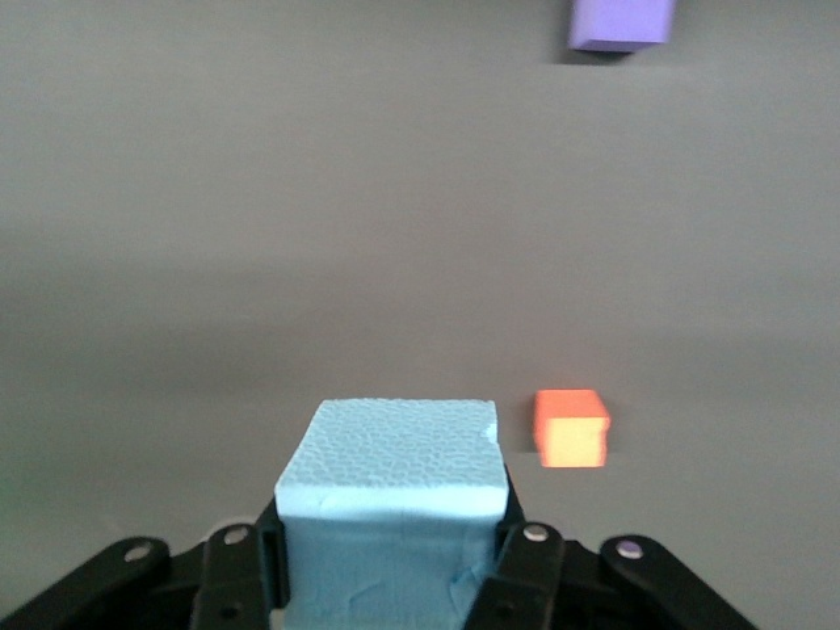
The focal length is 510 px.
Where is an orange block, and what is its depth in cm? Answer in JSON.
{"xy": [570, 416], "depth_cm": 53.5}
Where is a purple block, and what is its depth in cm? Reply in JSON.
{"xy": [605, 25], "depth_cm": 40.8}
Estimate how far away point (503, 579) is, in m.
0.095
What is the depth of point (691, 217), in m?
0.514
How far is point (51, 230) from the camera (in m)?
0.535
